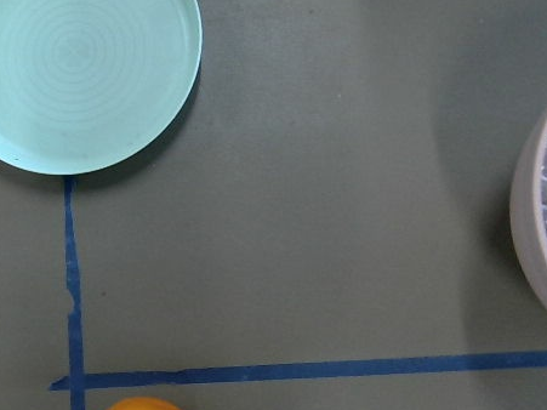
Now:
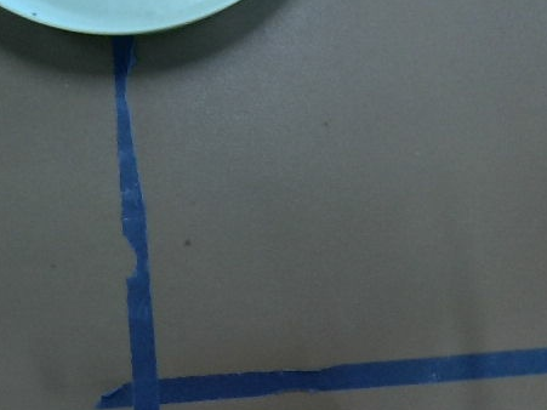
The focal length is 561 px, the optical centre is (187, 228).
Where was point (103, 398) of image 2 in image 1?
[52, 384]
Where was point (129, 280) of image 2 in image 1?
[69, 315]
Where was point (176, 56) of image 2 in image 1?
[101, 182]
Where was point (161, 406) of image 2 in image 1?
[86, 390]
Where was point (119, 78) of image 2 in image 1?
[67, 194]
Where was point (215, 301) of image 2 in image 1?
[119, 329]
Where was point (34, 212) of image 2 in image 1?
[16, 274]
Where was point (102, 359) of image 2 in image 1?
[52, 362]
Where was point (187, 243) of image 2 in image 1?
[104, 294]
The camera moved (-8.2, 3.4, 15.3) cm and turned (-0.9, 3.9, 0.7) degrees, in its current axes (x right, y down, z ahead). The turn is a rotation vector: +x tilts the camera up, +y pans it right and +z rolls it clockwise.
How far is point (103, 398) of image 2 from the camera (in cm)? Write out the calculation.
Match in image 1: (52, 384)
Lens distortion: small
Without the rotation = (52, 384) rotated by (0.9, -3.9, -0.7) degrees = (13, 379)
Shift in x = 13 − 103 = -90 px
Pixels from centre = 13 − 187 = -174 px
Depth = (focal length × move right − pixels from centre × move ahead) ÷ shift = (561 × (-8.2) − (-174) × 15.3) ÷ (-90) = (-4600.2 − (-2662.2)) ÷ (-90) = -1938 ÷ (-90) = 21.5 cm
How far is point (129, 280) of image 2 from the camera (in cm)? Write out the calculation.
Match in image 1: (69, 315)
Lens distortion: small
Without the rotation = (69, 315) rotated by (0.9, -3.9, -0.7) degrees = (30, 309)
Shift in x = 30 − 129 = -99 px
Pixels from centre = 30 − 187 = -157 px
Depth = (focal length × move right − pixels from centre × move ahead) ÷ shift = (561 × (-8.2) − (-157) × 15.3) ÷ (-99) = (-4600.2 − (-2402.1)) ÷ (-99) = -2198.1 ÷ (-99) = 22.2 cm
